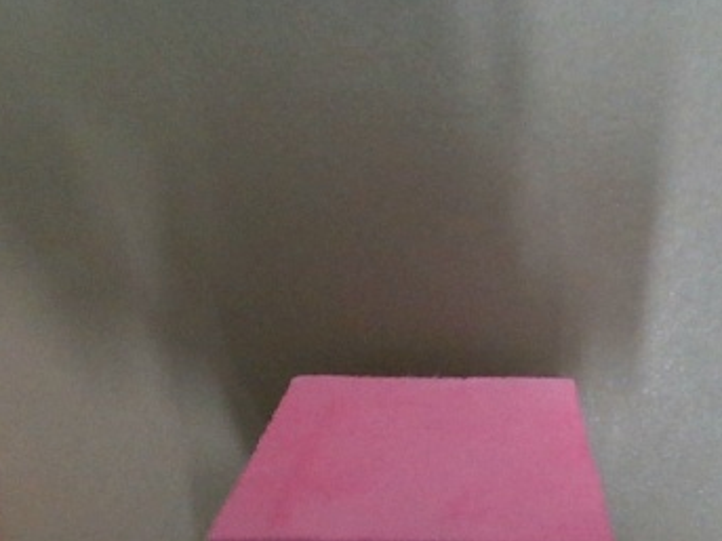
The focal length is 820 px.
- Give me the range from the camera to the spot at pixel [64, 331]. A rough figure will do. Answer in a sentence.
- The image puts the spot at pixel [64, 331] at a depth of 8 inches.
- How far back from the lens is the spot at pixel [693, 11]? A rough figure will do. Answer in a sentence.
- The spot at pixel [693, 11] has a depth from the camera of 6 inches.
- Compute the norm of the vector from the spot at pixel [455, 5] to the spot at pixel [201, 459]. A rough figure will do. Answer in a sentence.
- The 3D distance between the spot at pixel [455, 5] and the spot at pixel [201, 459] comes to 5 inches.
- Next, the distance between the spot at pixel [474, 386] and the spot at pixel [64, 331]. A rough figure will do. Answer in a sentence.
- In the real scene, the spot at pixel [474, 386] and the spot at pixel [64, 331] are separated by 4 inches, point to point.
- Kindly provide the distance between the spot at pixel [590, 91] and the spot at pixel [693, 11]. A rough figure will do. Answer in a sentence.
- The spot at pixel [693, 11] lies at a distance from the spot at pixel [590, 91] of about 1 inch.
